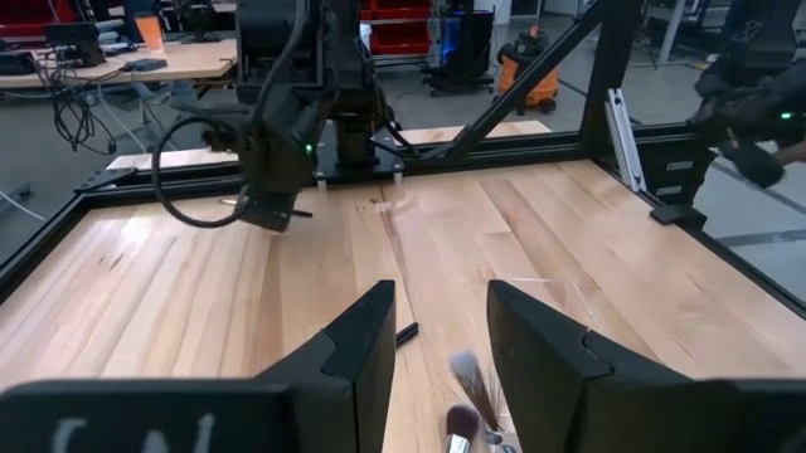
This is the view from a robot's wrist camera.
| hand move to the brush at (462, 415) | 28 millimetres to the right / 159 millimetres down / 122 millimetres forward |
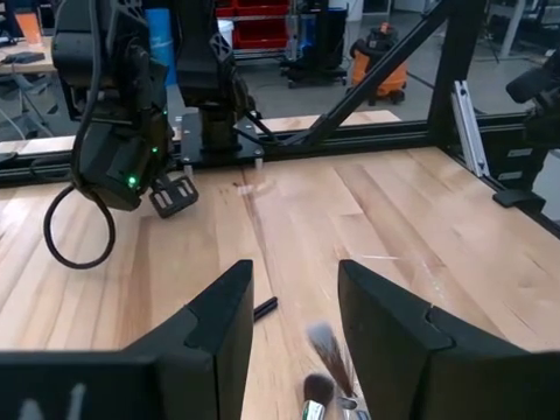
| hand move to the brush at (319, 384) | 30 millimetres to the right / 158 millimetres down / 122 millimetres forward |
